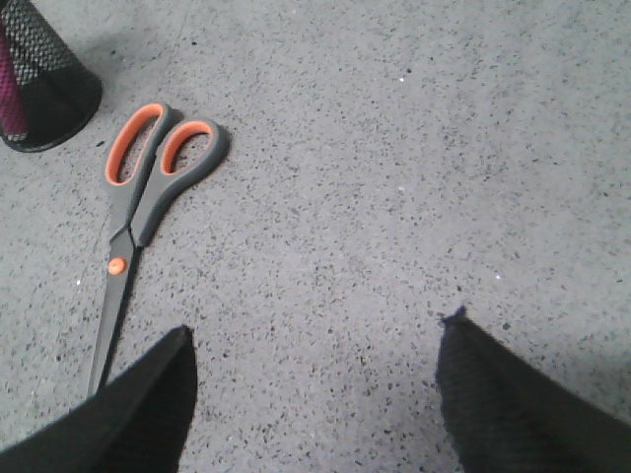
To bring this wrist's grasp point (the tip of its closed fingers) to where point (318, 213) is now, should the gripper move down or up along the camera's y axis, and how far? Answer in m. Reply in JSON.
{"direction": "up", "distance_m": 0.039}

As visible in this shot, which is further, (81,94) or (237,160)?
(81,94)

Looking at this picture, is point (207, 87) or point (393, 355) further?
point (207, 87)

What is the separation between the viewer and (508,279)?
23.7cm

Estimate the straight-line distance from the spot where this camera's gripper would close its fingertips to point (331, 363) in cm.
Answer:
12.3

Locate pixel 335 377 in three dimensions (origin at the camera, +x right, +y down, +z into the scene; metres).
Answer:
(0.008, 0.072, 0.231)

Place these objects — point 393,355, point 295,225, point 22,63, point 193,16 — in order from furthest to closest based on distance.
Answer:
point 193,16, point 22,63, point 295,225, point 393,355

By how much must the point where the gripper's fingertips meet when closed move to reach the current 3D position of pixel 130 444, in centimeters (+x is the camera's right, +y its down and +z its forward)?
(-3.0, 0.3, -4.1)

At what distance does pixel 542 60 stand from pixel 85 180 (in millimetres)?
304

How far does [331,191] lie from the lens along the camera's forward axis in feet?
0.930

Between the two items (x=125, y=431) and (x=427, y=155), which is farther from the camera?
(x=427, y=155)

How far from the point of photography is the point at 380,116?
30.4cm

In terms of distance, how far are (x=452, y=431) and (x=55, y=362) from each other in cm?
23.5

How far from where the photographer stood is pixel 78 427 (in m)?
0.074

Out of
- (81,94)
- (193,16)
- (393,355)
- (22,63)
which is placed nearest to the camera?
(393,355)

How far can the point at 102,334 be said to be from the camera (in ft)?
0.864

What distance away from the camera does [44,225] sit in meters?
0.314

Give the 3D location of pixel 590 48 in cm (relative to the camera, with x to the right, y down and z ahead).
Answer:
(16.5, -10.8, 29.6)

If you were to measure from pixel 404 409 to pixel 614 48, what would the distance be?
0.809 feet

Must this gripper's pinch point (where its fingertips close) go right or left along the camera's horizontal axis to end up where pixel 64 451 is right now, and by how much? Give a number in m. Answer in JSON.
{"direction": "left", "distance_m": 0.036}

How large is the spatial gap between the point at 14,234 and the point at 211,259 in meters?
0.142

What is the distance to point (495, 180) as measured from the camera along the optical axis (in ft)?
0.870

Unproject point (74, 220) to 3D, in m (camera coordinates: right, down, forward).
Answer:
(-0.157, -0.004, 0.312)

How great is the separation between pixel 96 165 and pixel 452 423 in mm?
301

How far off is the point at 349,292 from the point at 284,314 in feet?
0.118

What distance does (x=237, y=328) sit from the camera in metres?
0.253

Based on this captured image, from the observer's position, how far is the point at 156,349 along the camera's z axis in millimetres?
100
